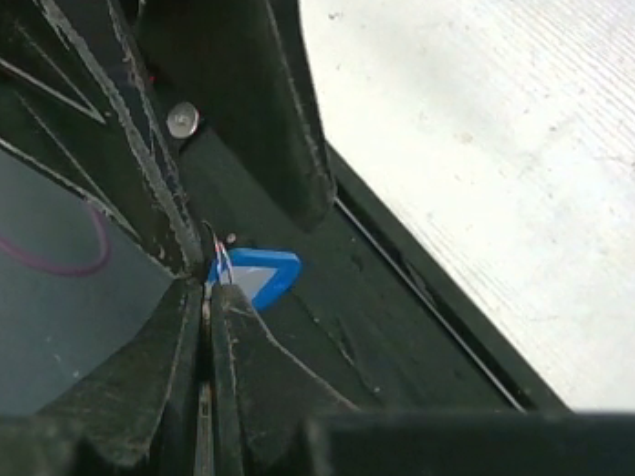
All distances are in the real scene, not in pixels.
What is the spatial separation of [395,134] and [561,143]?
10.5 cm

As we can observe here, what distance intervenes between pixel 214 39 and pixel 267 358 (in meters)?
0.092

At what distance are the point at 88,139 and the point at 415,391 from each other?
36.9 cm

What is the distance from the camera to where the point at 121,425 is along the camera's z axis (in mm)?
74

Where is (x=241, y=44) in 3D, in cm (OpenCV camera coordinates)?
(-1.7, -4.3, 15.9)

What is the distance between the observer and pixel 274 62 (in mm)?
153

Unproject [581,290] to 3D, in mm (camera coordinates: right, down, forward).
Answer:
(151, 30, 442)

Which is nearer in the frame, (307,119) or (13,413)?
(307,119)

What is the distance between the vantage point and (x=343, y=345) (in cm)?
50.3

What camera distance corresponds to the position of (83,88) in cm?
13.9

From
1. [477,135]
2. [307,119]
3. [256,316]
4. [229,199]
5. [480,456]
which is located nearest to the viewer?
[480,456]

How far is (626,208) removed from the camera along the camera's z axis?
1.425ft

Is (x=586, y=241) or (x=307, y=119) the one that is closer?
(x=307, y=119)

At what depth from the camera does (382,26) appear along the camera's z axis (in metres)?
0.508

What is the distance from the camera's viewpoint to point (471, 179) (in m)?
0.474

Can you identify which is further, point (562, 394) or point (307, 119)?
point (562, 394)

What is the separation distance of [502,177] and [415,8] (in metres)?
0.133

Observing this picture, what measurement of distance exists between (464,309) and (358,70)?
0.180 m

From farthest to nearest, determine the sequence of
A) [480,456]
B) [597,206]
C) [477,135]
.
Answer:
[477,135], [597,206], [480,456]

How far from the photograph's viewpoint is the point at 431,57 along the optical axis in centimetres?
49.1

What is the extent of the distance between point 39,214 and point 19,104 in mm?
518

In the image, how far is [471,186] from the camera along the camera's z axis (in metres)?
0.473

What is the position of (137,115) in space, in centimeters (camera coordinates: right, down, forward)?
(-3.4, -2.3, 13.1)
